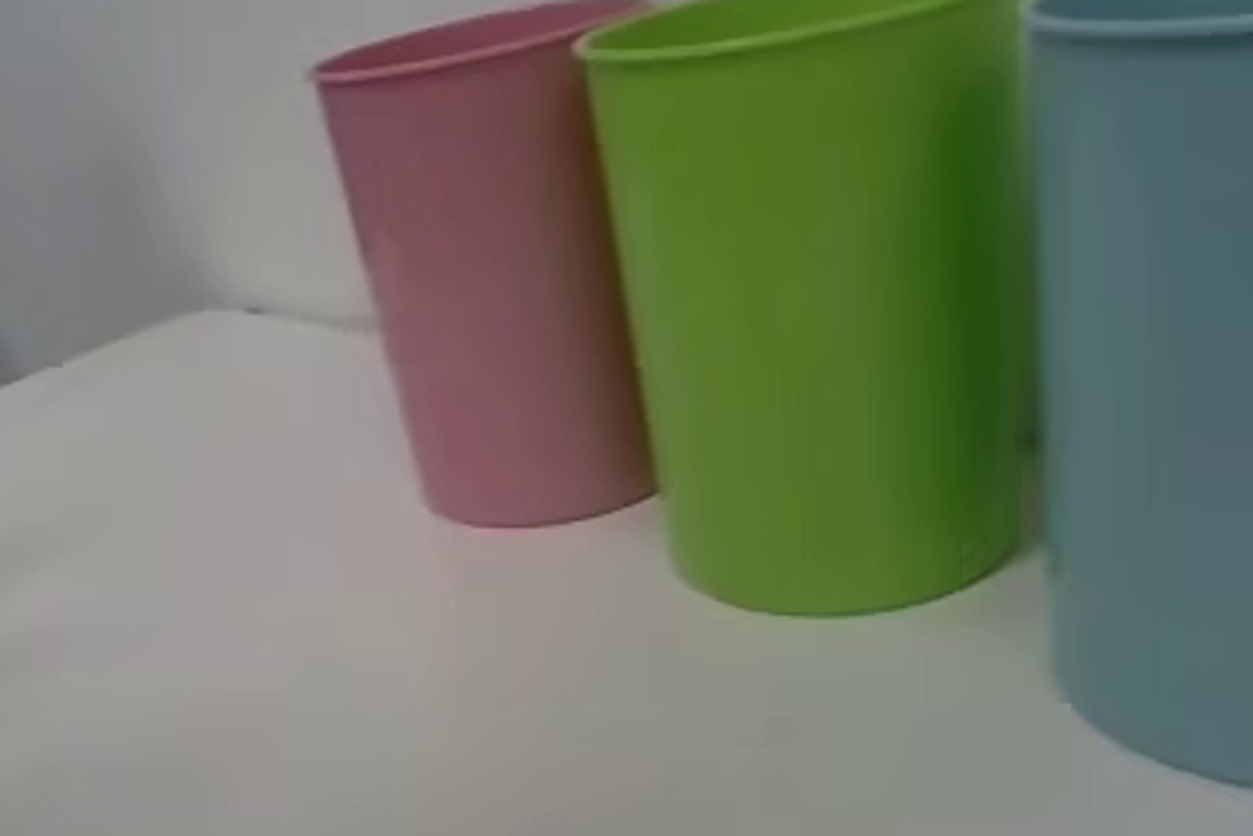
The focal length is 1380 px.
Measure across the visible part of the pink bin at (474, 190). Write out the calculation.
Real size ≈ 26.8 cm
Edge pixels: (471, 18), (585, 516)
Apparent size = √((585 − 471)² + (516 − 18)²) = 511 px
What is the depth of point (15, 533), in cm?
81.3
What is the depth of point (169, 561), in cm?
73.1
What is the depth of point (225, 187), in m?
1.11
